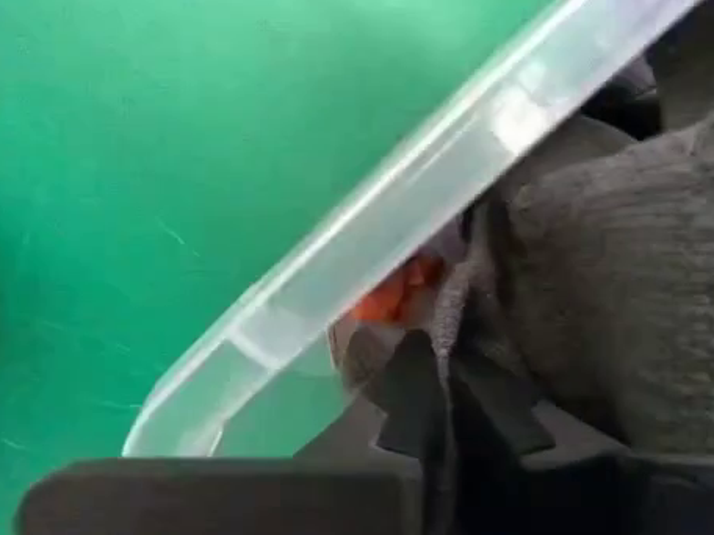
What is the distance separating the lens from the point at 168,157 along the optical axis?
8.56 inches

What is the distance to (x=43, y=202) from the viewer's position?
0.741 ft

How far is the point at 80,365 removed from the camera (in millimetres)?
257

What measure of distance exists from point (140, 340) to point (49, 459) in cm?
9.4

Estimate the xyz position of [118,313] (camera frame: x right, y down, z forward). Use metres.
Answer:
(-0.112, 0.022, 0.246)

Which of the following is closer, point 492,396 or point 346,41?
point 492,396

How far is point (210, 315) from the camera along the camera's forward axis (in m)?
0.246

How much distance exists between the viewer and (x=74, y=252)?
0.235m

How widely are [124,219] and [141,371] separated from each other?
0.256ft

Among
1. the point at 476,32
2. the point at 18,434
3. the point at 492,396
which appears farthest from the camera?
the point at 18,434

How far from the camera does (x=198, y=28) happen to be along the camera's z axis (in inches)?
7.81

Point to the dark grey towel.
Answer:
(462, 301)

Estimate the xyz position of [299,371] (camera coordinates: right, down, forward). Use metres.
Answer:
(-0.028, 0.051, 0.256)

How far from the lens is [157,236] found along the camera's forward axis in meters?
0.231

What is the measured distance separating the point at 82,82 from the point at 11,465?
0.209m

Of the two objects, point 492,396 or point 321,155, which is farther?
point 321,155

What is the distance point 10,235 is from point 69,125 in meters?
0.059

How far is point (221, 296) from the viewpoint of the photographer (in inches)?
9.52
